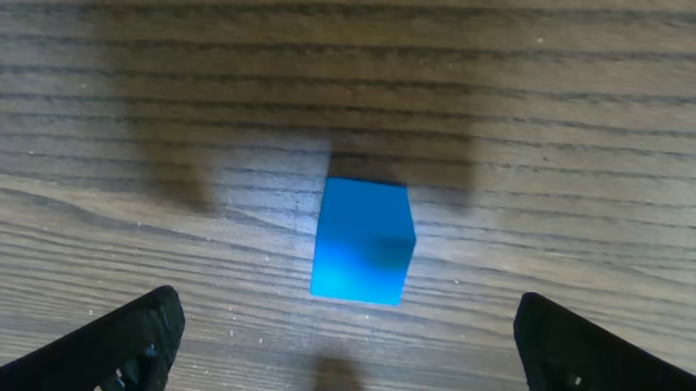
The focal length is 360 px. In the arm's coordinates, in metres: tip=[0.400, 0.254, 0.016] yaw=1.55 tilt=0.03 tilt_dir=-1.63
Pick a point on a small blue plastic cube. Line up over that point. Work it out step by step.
Small blue plastic cube: at (365, 234)
Spot straight below the gripper: (348, 299)
Offset right in the image ≈ 0.004 m
Offset up in the image ≈ 0.022 m
Image right, in the arm's axes = (cos(yaw), sin(yaw)) = (cos(1.55), sin(1.55)) = (0.021, 1.000)
Image up, in the arm's axes = (-sin(yaw), cos(yaw)) = (-1.000, 0.021)
Move = offset right × image right + offset up × image up = 0.004 × (0.021, 1.000) + 0.022 × (-1.000, 0.021) = (-0.022, 0.004) m
Target = tip + move = (0.400, 0.254) + (-0.022, 0.004) = (0.378, 0.258) m
Distance to move = √((-0.022)² + 0.004²) = 0.022 m
Lined up to begin with (within 0.02 m)? 0.022 ≥ 0.02, so no
